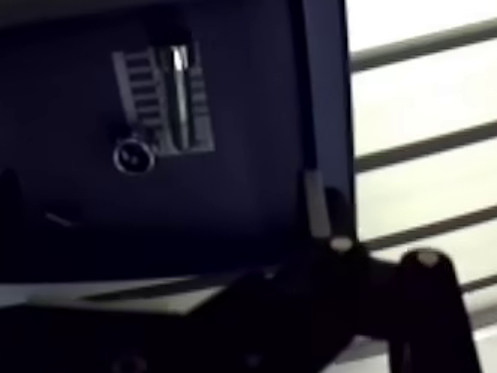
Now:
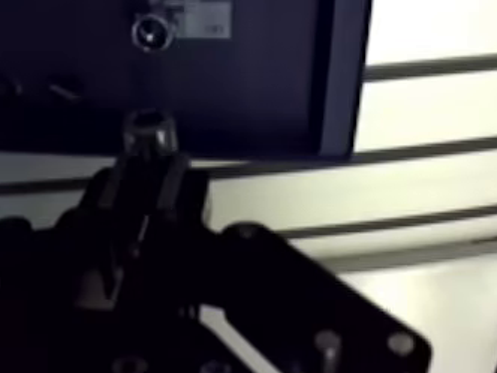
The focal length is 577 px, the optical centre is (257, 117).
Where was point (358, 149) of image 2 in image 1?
[364, 238]
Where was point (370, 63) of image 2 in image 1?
[363, 154]
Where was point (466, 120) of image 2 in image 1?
[475, 192]
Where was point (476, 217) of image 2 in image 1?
out of view
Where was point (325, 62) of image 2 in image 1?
[315, 163]
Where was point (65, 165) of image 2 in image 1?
[75, 284]
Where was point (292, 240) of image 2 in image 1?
hidden
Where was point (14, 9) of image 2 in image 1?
out of view
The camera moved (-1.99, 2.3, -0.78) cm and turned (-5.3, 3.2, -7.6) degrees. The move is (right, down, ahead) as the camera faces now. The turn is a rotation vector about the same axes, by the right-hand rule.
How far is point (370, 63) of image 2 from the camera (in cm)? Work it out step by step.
Match in image 1: (363, 154)
Lens distortion: small
Without the rotation = (363, 154) rotated by (5.3, -3.2, 7.6) degrees = (328, 112)
Disparity in y = 112 − 63 = 49 px
Pixels from centre = 112 − 117 = -5 px
Depth = (focal length × move down − pixels from centre × move ahead) ÷ disparity = (577 × 2.3 − (-5) × (-0.78)) ÷ 49 = (1327.1 − 3.9) ÷ 49 = 1323.2 ÷ 49 = 27.0 cm
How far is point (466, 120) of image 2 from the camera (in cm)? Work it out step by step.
Match in image 1: (475, 192)
Lens distortion: too large to triangulate
Depth by eye ≈ 28.6 cm
